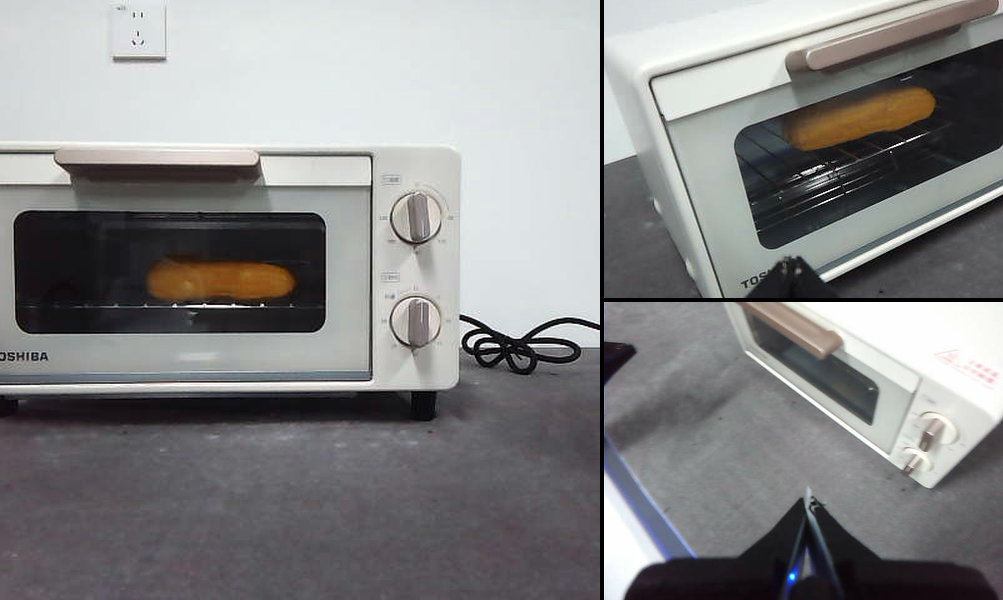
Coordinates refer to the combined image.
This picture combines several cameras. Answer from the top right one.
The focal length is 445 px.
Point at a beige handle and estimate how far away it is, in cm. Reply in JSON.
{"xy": [891, 33], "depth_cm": 24.0}
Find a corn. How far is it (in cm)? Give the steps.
Pixel: (860, 118)
Edge pixels: (855, 100), (864, 136)
Apparent size = sqrt((864 - 855)^2 + (136 - 100)^2) = 37 px
Actual size ≈ 3.0 cm
Depth = focal length * actual size / apparent size = 445 * 3.0 / 37 = 36.1 cm
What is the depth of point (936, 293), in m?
0.326
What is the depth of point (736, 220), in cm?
27.2
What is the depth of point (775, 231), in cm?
28.8
